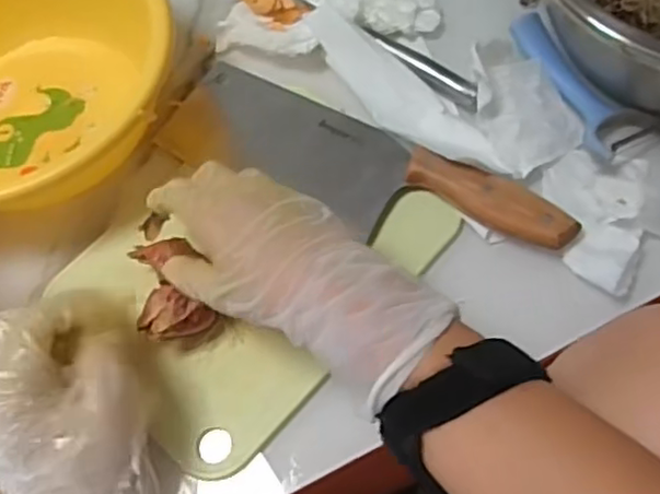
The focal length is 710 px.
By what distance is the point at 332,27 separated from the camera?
0.504 m

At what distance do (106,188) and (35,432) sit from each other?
0.645 feet

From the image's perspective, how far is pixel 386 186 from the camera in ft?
1.525

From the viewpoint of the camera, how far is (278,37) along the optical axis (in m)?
0.518

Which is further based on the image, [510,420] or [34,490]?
[34,490]

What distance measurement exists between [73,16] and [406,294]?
34.9 cm

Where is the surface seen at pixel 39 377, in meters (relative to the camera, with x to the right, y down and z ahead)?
(-0.149, 0.067, 0.370)

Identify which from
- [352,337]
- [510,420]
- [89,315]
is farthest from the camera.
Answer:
[89,315]

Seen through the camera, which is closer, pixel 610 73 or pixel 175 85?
pixel 610 73

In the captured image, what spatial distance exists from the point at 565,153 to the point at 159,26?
28.3 centimetres

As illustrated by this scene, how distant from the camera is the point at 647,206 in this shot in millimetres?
434

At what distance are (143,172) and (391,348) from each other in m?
0.282

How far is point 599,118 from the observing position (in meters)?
0.465

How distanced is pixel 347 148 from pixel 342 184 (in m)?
0.031

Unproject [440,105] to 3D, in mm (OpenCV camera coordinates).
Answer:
(77, -99, 488)

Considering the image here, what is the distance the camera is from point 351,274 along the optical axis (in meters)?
0.323

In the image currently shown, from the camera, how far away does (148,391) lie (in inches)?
17.17

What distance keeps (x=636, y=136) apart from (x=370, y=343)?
27.8cm

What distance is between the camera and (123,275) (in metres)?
0.467

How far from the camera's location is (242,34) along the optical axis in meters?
0.533

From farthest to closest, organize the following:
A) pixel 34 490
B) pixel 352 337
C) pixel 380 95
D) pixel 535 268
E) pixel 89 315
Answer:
pixel 380 95, pixel 535 268, pixel 89 315, pixel 34 490, pixel 352 337

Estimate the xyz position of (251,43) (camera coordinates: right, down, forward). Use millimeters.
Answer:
(-58, -152, 528)
